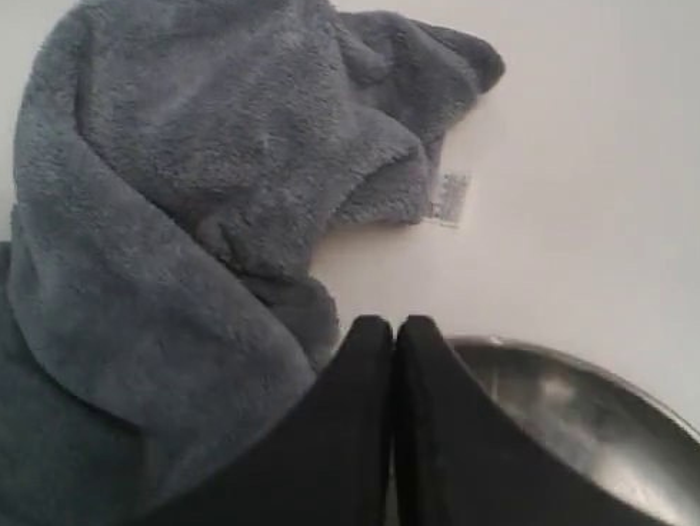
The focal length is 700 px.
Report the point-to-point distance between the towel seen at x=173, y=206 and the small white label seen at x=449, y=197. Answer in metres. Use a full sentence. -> The small white label seen at x=449, y=197 lies at a distance from the towel seen at x=173, y=206 of about 0.133 metres.
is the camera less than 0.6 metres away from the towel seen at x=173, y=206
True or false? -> true
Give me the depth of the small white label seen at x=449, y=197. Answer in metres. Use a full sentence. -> In camera coordinates, the small white label seen at x=449, y=197 has a depth of 0.345 metres.
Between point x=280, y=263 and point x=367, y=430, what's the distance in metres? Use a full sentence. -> A straight line from point x=280, y=263 to point x=367, y=430 would be 0.212 metres long.
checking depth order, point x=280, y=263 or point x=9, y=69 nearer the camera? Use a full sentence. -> Between point x=280, y=263 and point x=9, y=69, the one that comes first in depth is point x=280, y=263.
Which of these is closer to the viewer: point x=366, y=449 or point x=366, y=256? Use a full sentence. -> Between point x=366, y=449 and point x=366, y=256, the one more in the foreground is point x=366, y=449.
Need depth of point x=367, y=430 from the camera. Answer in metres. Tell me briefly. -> The camera sees point x=367, y=430 at a depth of 0.081 metres.
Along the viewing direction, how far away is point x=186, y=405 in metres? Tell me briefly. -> The camera sees point x=186, y=405 at a depth of 0.274 metres.
